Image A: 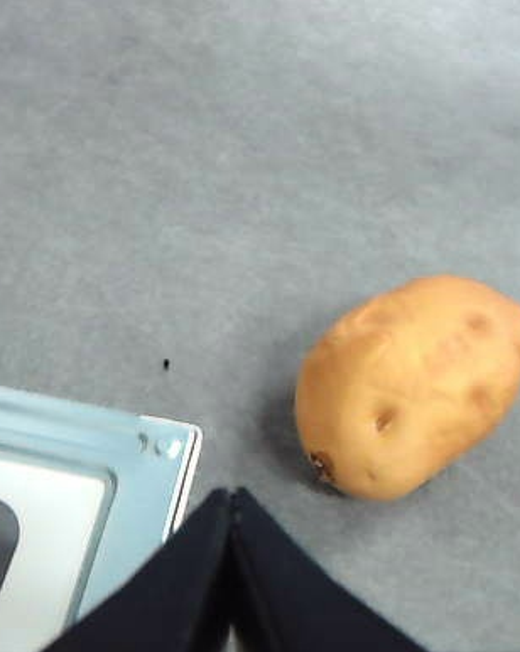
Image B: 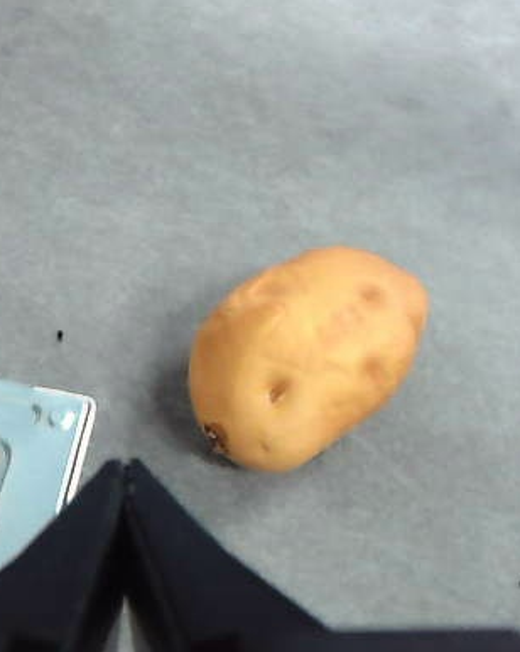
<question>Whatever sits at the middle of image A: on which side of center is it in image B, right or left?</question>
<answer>left</answer>
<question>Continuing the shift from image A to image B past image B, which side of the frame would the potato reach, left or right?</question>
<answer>left</answer>
